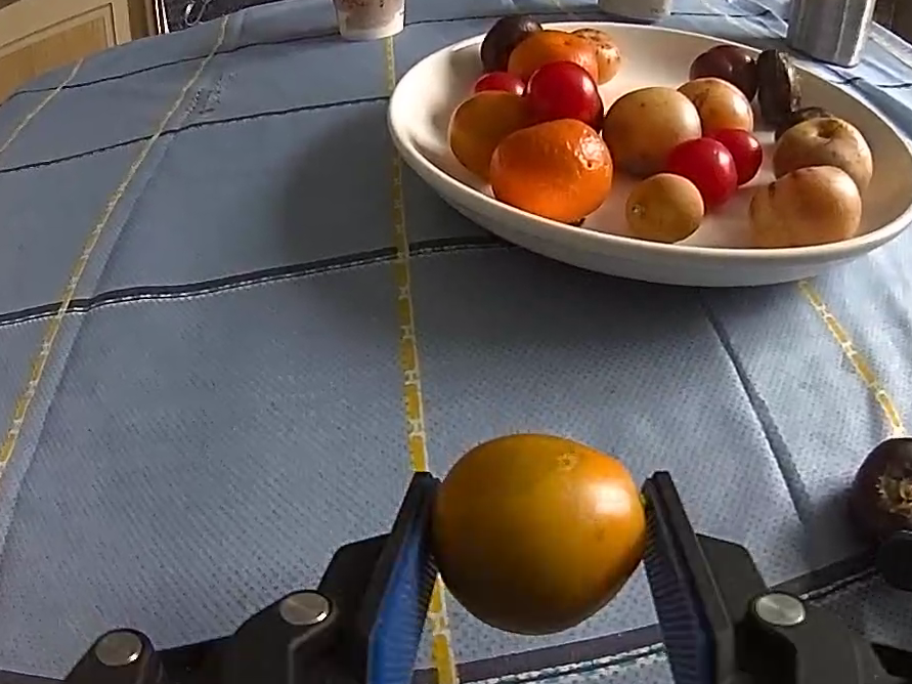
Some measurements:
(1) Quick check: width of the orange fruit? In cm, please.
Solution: 3.5 centimeters.
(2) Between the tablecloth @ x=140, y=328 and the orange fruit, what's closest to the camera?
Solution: The orange fruit.
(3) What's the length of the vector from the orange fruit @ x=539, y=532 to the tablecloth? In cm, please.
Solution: 19.6 centimeters.
